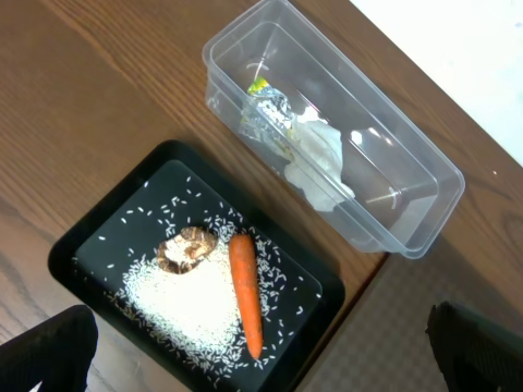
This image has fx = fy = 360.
Question: Need to know: does aligning with the black tray located at [172, 172] require a leftward move of the jaws?
Answer: yes

Question: The distance from the gripper fingertips to the orange carrot located at [243, 260] is what in cm?
Answer: 29.6cm

Question: how much further does the gripper need to advance to be level with the black tray located at [172, 172]
[cm]
Answer: 31.4cm

